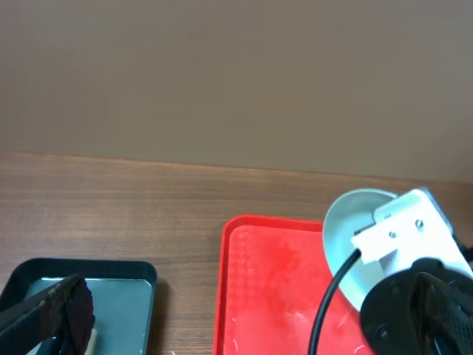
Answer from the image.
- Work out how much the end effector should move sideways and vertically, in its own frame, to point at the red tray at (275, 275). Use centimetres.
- 3.9 centimetres right, then 29.4 centimetres down.
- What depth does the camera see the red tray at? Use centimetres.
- 51.4 centimetres.
